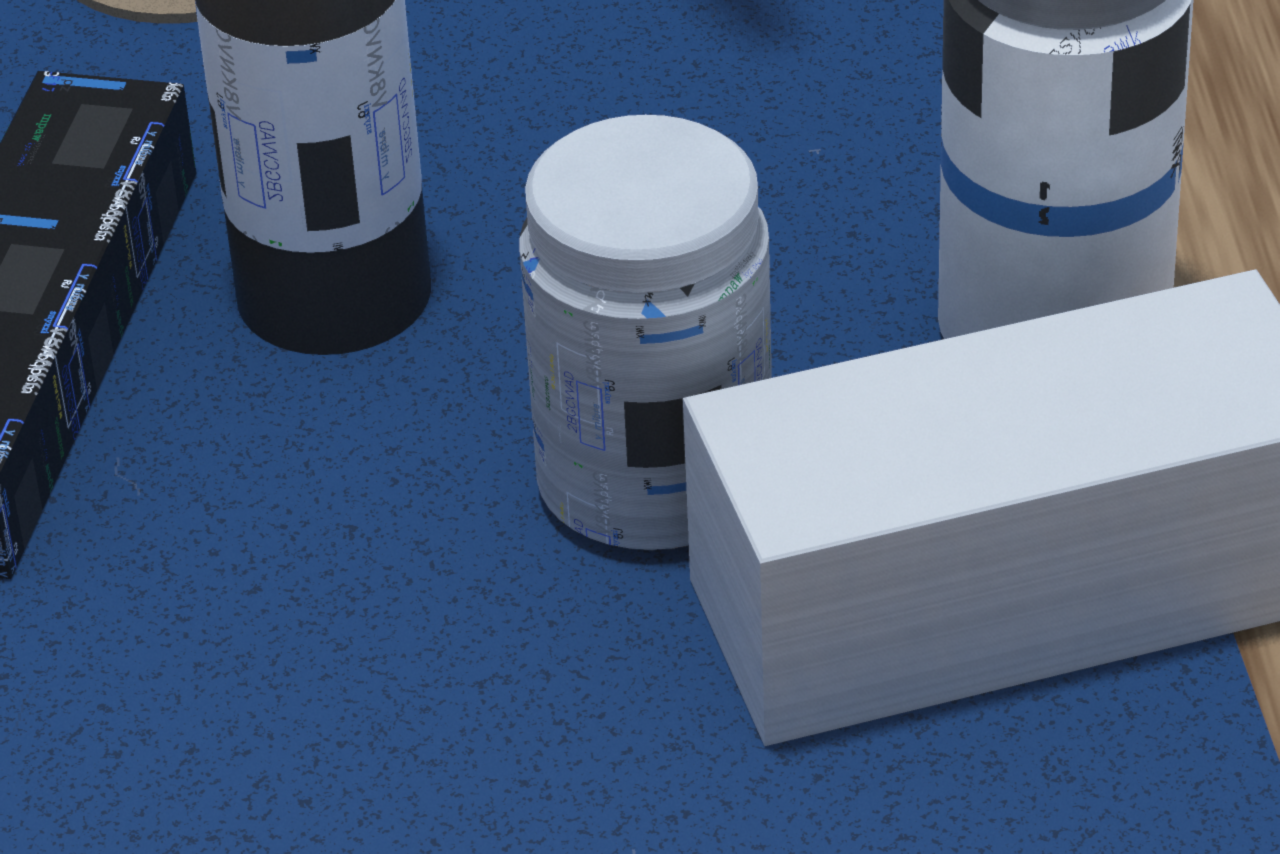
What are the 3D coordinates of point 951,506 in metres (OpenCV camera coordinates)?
(0.081, 0.021, 1.016)

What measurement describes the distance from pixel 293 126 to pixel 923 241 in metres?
0.209

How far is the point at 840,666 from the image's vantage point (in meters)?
1.037

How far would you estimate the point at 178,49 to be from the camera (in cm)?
129.9

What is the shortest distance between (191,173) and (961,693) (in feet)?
1.087

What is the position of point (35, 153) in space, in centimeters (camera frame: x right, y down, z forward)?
(-18.6, -8.4, 119.8)

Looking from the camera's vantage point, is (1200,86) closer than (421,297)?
No

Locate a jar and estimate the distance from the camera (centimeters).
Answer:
(637, 314), 104.4 centimeters

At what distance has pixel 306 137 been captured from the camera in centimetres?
112.4

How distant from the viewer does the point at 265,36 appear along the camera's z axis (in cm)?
110.1

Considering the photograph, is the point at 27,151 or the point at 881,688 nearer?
the point at 881,688

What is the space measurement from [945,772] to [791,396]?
0.357ft

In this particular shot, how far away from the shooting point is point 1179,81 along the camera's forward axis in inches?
42.94

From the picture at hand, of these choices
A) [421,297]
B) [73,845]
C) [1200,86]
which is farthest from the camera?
[1200,86]

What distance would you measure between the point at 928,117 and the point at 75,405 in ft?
0.968

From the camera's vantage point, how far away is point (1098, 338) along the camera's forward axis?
1.064 metres

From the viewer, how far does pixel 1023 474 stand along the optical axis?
1.024m

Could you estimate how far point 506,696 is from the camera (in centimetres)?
106.8
